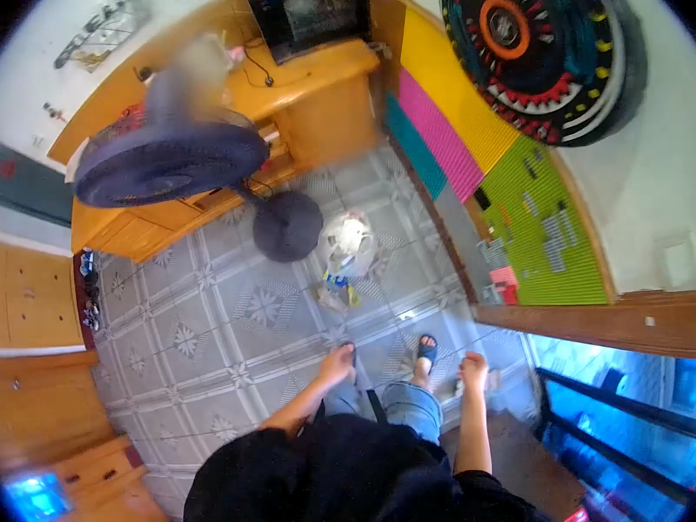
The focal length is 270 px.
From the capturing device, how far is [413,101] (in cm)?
83.5

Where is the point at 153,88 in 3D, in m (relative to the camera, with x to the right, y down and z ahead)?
(-0.444, -0.397, 0.389)

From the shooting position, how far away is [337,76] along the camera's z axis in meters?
0.823

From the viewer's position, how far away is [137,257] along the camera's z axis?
1359 mm

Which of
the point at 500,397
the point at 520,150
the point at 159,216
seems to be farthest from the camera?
the point at 159,216

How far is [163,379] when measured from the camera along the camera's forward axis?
1296 mm

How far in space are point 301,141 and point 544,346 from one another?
1.727 metres

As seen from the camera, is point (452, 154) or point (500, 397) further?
point (500, 397)

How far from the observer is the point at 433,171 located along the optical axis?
0.987 m

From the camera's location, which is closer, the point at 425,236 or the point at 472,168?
the point at 472,168

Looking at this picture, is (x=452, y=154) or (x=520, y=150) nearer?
(x=520, y=150)

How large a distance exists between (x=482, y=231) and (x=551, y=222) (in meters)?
0.356

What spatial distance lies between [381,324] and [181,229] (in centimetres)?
128.4

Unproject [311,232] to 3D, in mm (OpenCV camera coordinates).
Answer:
(-179, -142, 1317)

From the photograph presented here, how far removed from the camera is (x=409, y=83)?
30.73 inches

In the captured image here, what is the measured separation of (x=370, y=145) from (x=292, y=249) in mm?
669

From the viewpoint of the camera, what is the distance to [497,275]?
33.31 inches

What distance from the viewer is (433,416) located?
635mm

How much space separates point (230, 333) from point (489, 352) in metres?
1.385

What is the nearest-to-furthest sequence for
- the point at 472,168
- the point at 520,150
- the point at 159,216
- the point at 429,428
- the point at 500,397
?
the point at 520,150 < the point at 429,428 < the point at 472,168 < the point at 500,397 < the point at 159,216

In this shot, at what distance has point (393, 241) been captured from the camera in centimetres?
132.1

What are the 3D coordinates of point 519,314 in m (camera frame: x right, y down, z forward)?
(0.565, 0.173, 0.743)

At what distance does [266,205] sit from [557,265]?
4.370 ft
